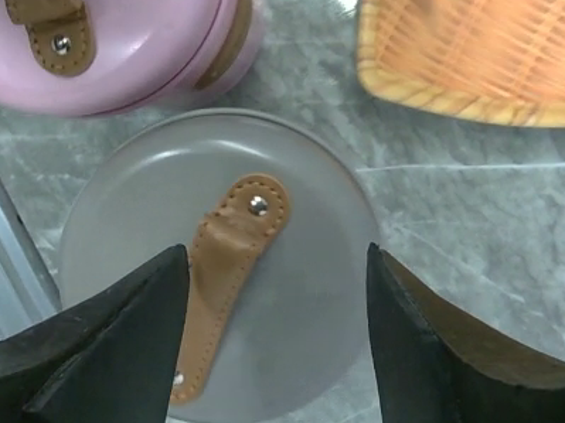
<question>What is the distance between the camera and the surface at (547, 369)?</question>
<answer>7.1 centimeters.</answer>
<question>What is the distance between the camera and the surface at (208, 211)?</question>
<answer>16.6 centimeters.</answer>
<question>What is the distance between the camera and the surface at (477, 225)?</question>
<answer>33.4 centimeters.</answer>
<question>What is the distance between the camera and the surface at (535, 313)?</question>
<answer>34.3 centimeters.</answer>
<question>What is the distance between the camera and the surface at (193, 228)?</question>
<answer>16.9 centimeters.</answer>
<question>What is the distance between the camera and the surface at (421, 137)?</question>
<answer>32.6 centimeters.</answer>
